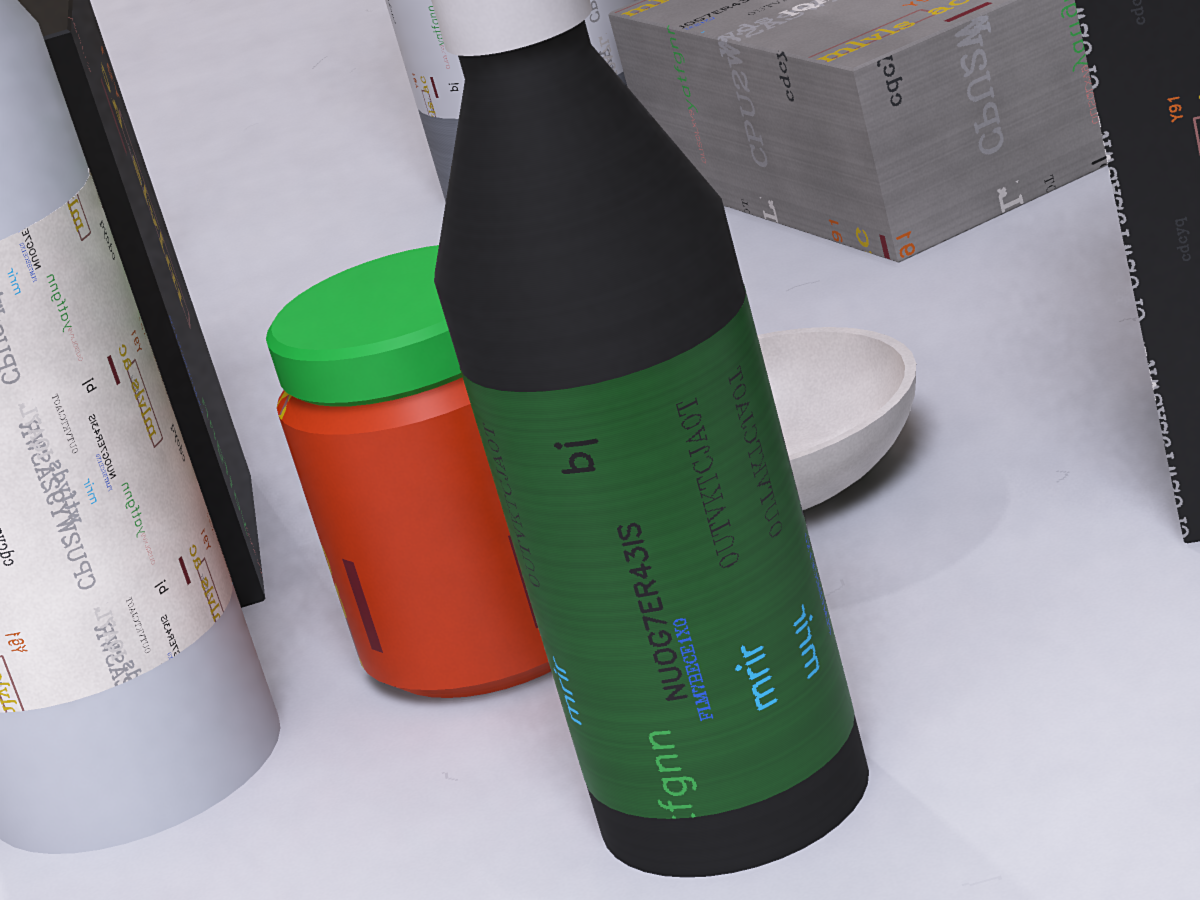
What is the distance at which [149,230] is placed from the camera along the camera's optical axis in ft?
2.628

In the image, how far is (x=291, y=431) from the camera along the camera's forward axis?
0.713 m

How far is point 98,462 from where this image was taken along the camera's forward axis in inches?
26.68

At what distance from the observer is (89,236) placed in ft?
2.213

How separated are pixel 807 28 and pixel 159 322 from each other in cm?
26.6

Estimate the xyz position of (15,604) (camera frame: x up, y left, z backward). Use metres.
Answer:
(-0.036, 0.135, -0.681)

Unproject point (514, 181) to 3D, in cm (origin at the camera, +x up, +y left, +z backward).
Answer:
(5.2, 1.7, -57.5)

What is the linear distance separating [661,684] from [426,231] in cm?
48.4

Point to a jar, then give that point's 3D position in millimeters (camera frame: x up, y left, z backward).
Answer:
(402,482), at (-8, 47, -700)

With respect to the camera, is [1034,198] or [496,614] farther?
[1034,198]

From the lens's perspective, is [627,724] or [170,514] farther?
[170,514]

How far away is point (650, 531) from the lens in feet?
1.946

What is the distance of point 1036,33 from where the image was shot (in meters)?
0.923

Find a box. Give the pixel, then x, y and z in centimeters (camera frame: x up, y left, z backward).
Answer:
(869, 108), at (10.4, -8.2, -90.0)

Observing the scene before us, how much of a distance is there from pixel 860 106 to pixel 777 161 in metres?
0.066

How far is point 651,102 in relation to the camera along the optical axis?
3.359 ft

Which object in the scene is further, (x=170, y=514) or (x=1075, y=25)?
(x=1075, y=25)

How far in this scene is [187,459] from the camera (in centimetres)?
71.1

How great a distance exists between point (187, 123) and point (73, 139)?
2.030ft
